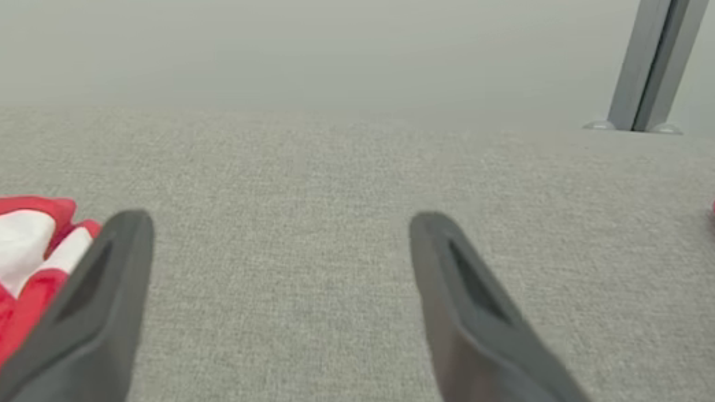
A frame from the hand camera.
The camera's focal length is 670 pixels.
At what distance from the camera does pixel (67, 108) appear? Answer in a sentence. It's roughly 46.0 cm from the lens.
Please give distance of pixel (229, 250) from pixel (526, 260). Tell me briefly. About 13.3 cm, straight-line.
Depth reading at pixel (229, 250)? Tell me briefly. Estimated at 30.2 cm.
